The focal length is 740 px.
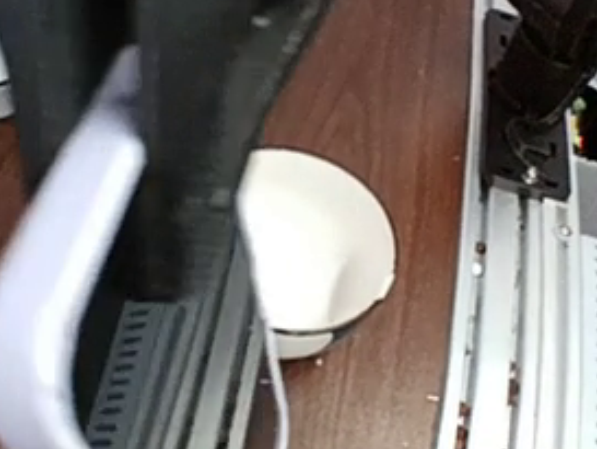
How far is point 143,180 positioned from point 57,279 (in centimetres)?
2.3

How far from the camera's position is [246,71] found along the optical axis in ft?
0.332

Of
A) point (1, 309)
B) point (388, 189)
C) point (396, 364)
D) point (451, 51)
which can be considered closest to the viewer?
point (1, 309)

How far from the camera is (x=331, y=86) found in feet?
1.757

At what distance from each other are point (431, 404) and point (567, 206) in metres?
0.193

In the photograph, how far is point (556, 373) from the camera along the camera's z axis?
431 millimetres

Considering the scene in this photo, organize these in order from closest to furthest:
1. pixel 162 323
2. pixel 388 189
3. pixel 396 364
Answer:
1. pixel 162 323
2. pixel 396 364
3. pixel 388 189

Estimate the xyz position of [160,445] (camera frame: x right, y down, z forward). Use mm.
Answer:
(-21, 35, 110)

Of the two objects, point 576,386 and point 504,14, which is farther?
point 504,14

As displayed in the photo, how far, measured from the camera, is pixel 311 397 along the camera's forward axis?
15.57 inches

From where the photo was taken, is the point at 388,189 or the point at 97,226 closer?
the point at 97,226

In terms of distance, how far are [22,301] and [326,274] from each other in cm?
35.4

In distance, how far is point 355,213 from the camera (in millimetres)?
409

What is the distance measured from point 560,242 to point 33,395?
0.465m

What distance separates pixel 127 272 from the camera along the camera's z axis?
0.105m

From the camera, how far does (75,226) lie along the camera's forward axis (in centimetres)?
8.7

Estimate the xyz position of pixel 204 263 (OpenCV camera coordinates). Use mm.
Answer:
(-14, 6, 109)

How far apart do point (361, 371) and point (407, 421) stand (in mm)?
39

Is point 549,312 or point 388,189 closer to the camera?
point 549,312

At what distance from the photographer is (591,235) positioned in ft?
1.645

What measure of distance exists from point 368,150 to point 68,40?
41.8 cm

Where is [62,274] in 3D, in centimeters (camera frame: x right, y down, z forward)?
(-2.7, 0.6, 8.2)

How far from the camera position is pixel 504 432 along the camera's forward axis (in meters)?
0.410
